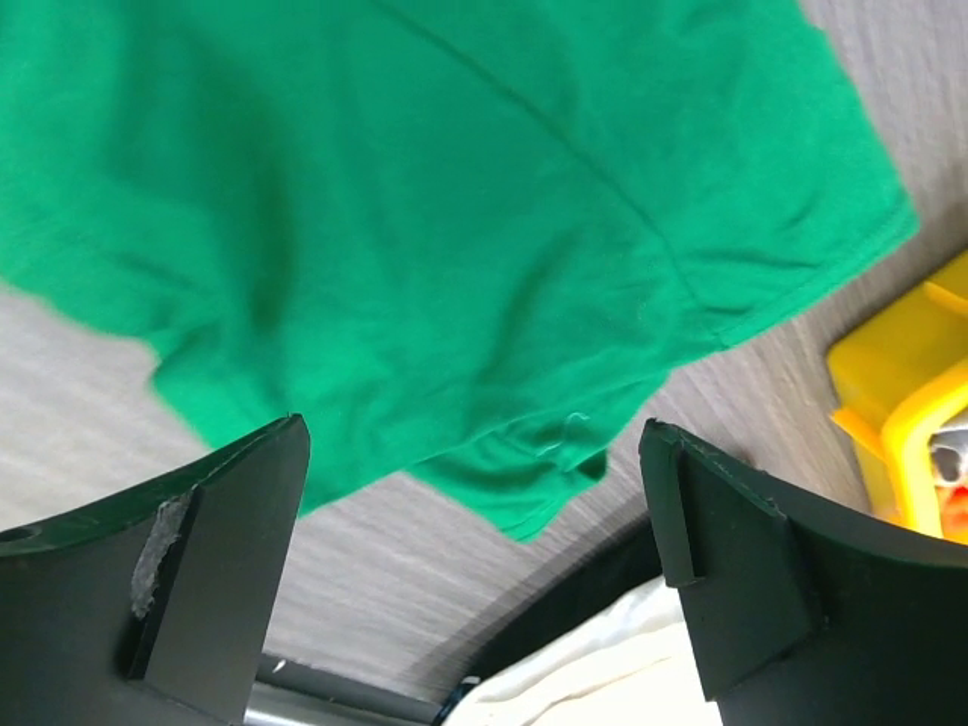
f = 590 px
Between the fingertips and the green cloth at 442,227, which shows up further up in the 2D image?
In the 2D image, the green cloth at 442,227 appears further up.
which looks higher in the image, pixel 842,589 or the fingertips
In the image, the fingertips appear higher than pixel 842,589.
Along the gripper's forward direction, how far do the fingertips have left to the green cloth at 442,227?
That'd be 2.3 in.
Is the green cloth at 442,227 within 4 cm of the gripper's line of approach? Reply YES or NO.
YES
